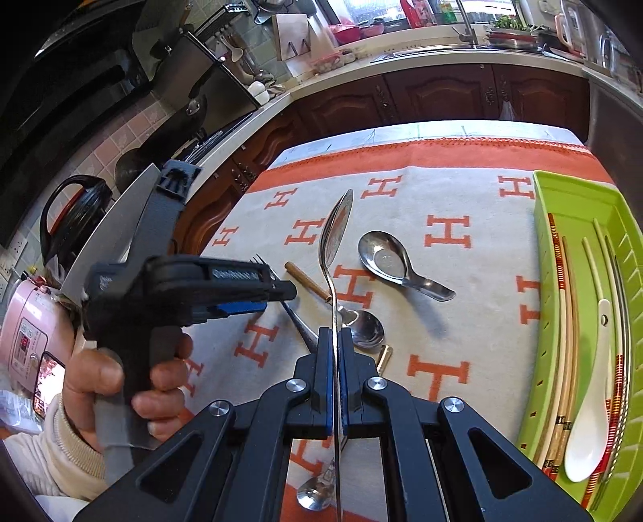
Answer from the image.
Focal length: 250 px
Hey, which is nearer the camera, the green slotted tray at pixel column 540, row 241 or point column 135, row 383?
Point column 135, row 383
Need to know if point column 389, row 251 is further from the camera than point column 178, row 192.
Yes
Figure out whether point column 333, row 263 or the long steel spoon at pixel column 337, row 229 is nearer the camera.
The long steel spoon at pixel column 337, row 229
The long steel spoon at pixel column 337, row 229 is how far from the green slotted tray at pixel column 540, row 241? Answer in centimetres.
18.4 centimeters
